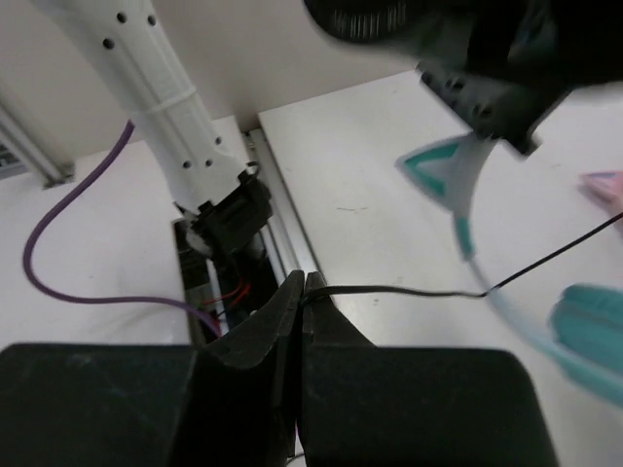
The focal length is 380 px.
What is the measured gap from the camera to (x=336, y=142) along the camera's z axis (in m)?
0.604

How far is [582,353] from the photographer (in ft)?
0.667

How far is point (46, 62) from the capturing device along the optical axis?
49.0cm

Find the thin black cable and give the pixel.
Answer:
[410,291]

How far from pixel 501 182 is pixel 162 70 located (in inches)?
17.77

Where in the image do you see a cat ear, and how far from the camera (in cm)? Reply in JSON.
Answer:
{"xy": [443, 180], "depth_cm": 24.7}

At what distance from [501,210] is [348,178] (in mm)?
212

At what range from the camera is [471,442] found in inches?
1.13

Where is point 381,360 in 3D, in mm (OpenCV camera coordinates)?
(5, 11, 33)

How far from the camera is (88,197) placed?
0.574 m

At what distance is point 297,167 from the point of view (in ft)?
1.899

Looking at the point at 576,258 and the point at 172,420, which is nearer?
the point at 172,420

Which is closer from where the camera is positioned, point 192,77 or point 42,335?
point 42,335

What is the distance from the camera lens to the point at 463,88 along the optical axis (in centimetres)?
18.2

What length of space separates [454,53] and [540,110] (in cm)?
7.1

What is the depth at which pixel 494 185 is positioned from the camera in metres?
0.529

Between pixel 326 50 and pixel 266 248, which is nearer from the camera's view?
pixel 266 248

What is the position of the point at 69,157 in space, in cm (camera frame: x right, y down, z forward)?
(-40.3, -11.9, 60.8)

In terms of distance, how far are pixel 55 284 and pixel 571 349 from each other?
1.823 feet
